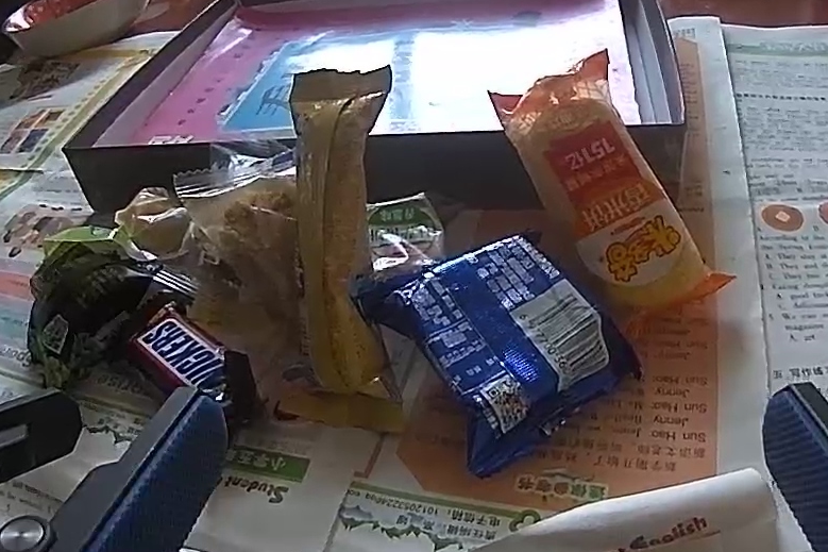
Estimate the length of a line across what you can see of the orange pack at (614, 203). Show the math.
True size ≈ 9.2 cm
Edges: (546, 76), (670, 306)
Size in pixels = √((670 - 546)² + (306 - 76)²) = 261 px
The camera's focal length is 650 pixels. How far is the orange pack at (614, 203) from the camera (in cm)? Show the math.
Depth = focal length · true size / size in pixels = 650 · 9.2 / 261 = 22.9 cm
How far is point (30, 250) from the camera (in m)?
0.280
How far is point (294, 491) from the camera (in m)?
0.177
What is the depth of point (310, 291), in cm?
19.4
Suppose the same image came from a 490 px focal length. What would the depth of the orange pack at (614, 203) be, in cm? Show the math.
Depth = focal length · true size / size in pixels = 490 · 9.2 / 261 = 17.3 cm
